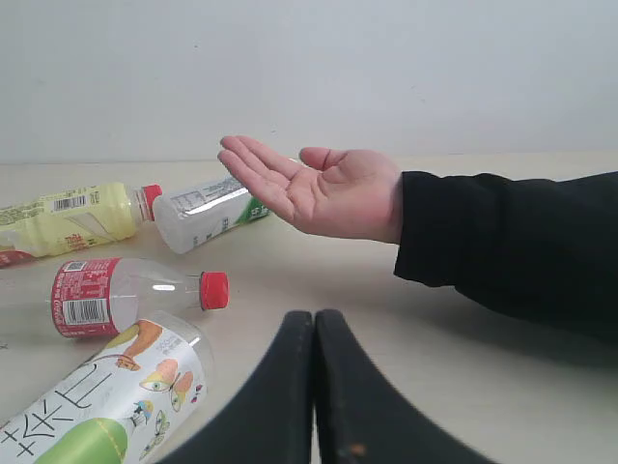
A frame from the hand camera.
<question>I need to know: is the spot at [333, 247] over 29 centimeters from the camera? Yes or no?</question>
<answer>yes</answer>
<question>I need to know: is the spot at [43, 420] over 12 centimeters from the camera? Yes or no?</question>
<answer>yes</answer>
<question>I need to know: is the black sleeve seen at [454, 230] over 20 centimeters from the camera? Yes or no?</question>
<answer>yes</answer>
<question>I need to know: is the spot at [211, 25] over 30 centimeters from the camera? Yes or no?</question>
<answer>yes</answer>
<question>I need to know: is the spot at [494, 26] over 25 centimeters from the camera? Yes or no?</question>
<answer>yes</answer>
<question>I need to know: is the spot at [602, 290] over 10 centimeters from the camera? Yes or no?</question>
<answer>yes</answer>
